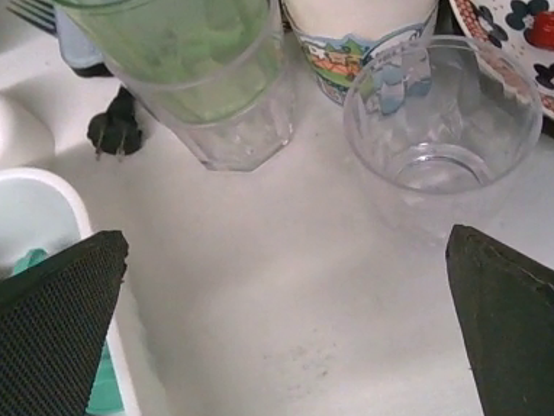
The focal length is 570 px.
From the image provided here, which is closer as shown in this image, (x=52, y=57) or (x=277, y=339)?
(x=277, y=339)

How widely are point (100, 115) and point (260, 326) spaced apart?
0.480 ft

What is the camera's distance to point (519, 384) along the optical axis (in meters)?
0.106

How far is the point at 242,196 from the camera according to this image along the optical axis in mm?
304

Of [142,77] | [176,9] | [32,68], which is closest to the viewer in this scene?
[176,9]

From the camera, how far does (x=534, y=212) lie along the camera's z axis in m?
0.264

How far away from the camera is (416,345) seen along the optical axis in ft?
0.829

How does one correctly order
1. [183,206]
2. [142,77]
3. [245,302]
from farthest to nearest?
[183,206] > [245,302] > [142,77]

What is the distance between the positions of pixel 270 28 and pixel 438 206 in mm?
104

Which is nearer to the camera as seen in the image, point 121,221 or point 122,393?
point 122,393

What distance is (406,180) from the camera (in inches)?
11.18

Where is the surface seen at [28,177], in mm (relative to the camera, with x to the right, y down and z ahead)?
(-113, -14, 258)

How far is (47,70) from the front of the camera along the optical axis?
1.246ft

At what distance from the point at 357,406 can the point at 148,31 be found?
17.5cm

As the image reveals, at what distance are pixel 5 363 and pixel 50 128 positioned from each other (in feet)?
0.959

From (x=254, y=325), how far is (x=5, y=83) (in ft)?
0.819

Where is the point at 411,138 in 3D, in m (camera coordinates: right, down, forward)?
(0.068, -0.036, 0.288)

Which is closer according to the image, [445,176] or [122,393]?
[122,393]

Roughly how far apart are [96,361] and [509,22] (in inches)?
9.42

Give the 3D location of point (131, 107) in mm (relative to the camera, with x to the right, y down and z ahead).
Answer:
(-85, -59, 333)

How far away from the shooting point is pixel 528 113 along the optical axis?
0.216 metres

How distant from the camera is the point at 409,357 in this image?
0.251m

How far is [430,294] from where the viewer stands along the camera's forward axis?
26.0 cm
